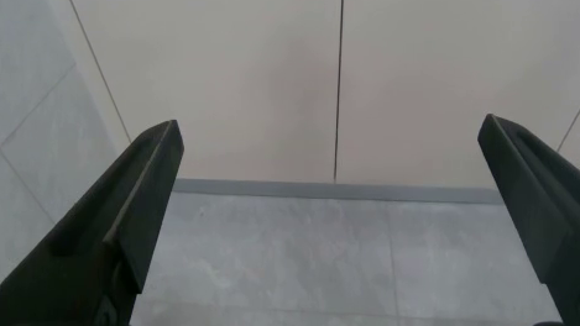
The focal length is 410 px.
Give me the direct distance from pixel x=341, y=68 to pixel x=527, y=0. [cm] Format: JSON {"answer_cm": 28.2}
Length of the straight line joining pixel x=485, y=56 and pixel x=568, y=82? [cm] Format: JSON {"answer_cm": 15.2}
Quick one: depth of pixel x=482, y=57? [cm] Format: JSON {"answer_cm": 61.8}
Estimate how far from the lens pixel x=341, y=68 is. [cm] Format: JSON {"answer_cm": 66.0}
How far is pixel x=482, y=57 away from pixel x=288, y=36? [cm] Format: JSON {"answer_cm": 30.6}
